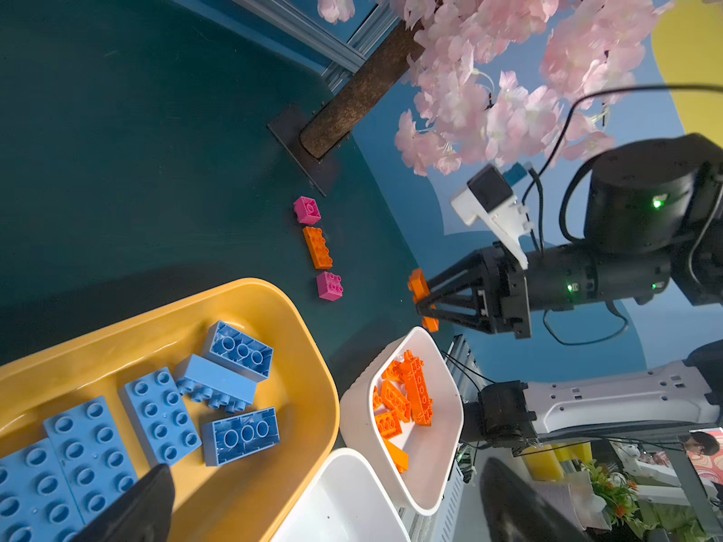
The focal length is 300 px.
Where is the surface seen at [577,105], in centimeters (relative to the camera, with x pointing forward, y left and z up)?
(33.2, -20.2, 14.5)

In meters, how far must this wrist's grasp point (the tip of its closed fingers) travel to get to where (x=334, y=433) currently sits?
0.20

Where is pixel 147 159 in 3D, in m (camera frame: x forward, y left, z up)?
(0.299, 0.220, 0.106)

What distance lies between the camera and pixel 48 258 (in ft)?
0.66

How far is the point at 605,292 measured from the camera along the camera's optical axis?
29.0 cm

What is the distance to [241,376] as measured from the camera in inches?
9.90

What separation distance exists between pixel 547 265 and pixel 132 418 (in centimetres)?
36.8

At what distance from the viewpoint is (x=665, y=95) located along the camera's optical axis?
60.5cm

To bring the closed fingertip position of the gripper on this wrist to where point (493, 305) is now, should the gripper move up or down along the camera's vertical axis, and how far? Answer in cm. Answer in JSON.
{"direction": "up", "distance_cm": 2.6}

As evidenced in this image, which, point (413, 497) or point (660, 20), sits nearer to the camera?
point (660, 20)

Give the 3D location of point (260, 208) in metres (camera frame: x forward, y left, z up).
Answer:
(0.405, 0.138, 0.076)

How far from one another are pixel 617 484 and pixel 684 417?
23.32 inches

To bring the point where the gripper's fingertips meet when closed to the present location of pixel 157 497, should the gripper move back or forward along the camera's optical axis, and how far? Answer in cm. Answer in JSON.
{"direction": "back", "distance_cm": 1.8}

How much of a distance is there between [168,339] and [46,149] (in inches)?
6.84

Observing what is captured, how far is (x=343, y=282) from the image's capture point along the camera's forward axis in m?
0.49

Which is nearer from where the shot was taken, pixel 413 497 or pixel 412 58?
pixel 413 497

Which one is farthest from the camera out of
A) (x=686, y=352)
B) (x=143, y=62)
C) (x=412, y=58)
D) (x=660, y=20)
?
(x=686, y=352)

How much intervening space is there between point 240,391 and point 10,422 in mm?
141

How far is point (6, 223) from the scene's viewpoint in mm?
190

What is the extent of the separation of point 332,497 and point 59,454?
245 millimetres

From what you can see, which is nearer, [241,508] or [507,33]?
[241,508]

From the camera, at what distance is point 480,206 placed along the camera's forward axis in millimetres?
288

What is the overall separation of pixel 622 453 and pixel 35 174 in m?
1.51

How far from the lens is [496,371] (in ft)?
2.80

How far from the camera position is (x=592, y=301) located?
300 millimetres

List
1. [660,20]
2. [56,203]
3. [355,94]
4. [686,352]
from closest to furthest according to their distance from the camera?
[56,203], [660,20], [355,94], [686,352]

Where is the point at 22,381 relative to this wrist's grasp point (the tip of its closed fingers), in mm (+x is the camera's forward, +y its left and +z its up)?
(45, 163, 7)
